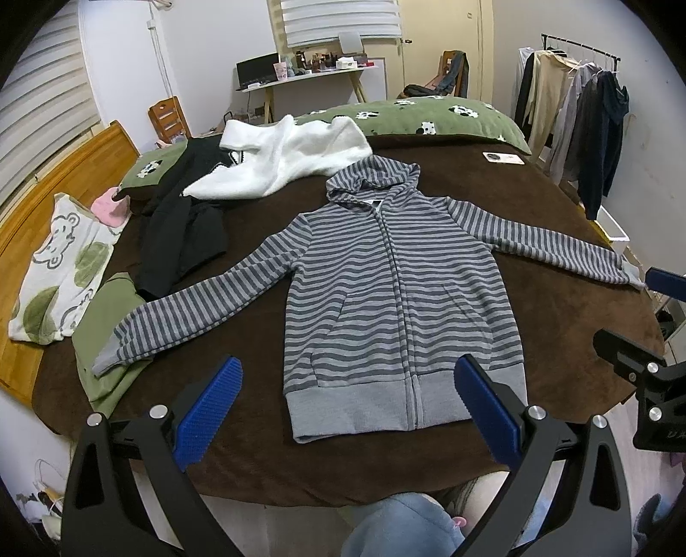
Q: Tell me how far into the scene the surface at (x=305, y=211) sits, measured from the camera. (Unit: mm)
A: 691 mm.
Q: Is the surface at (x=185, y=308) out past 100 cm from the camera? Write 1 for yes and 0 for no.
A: 0
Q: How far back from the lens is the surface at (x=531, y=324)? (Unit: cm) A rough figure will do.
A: Depth: 38 cm.
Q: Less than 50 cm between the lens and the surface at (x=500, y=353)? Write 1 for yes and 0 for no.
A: 1
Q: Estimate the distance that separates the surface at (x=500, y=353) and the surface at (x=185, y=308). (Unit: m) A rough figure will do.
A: approx 0.60 m
